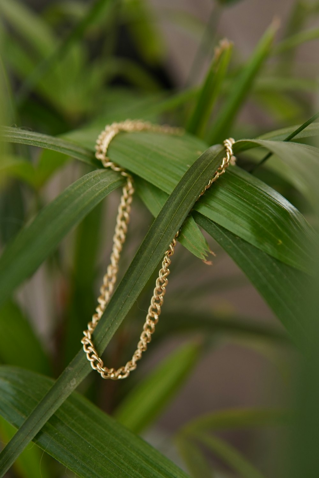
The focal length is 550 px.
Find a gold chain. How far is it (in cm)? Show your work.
Location: (119, 245)
Endpoints: (113, 379), (153, 125)
Size in the image = sqrt((153 - 113)^2 + (379 - 125)^2) = 257 px
True size: about 8.5 cm
Distance from the camera = focal length * true size / size in the image = 550 * 8.5 / 257 = 18.2 cm
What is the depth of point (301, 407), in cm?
10.9
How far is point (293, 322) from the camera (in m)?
0.15
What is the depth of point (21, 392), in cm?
17.1
